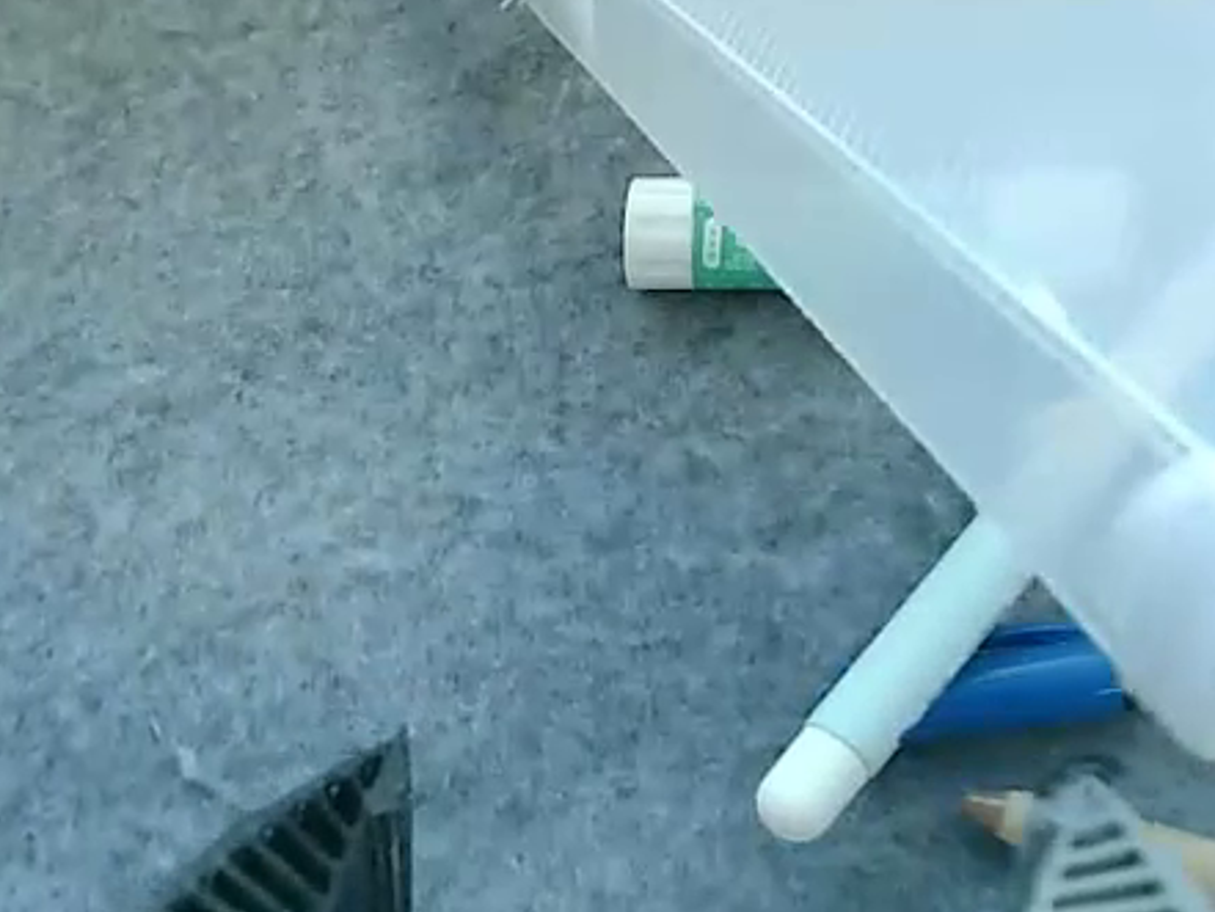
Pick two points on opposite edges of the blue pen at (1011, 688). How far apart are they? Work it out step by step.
True size ~ 1.7 cm
Endpoints: (1003, 626), (1017, 727)
Size in the image = sqrt((1017 - 1003)**2 + (727 - 626)**2) = 102 px
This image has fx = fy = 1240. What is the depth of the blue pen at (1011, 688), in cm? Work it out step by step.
Distance = focal length * true size / size in the image = 1240 * 1.7 / 102 = 20.7 cm
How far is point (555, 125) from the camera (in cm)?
25.9
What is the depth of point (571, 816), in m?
0.209
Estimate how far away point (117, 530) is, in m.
0.249
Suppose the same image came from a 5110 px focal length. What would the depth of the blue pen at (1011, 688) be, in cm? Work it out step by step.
Distance = focal length * true size / size in the image = 5110 * 1.7 / 102 = 85.2 cm
